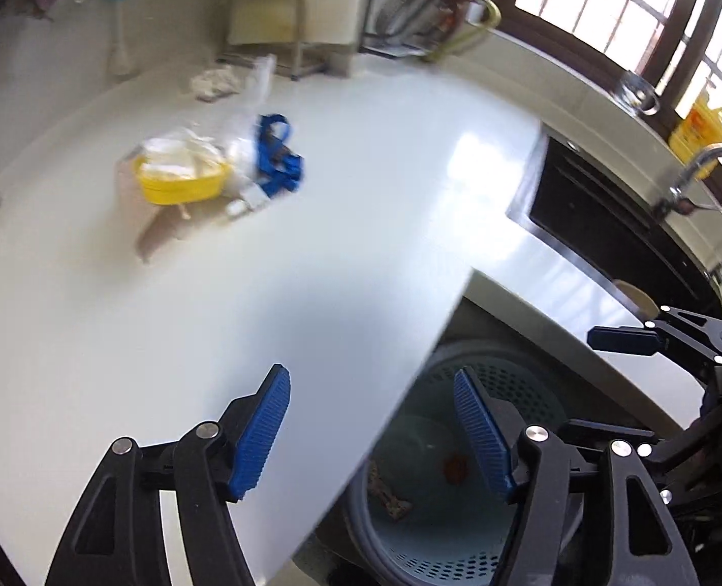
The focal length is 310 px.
Comparing point <417, 252> with point <410, 96>, the nearer to the camera is point <417, 252>.
The photo places point <516, 76> at a depth of 52.1 cm.
The segment joining point <410, 96> and point <516, 76> has a length of 34.3 cm.
Measured point to point, point <137, 105> and point <417, 252> are 49.7 cm apart.
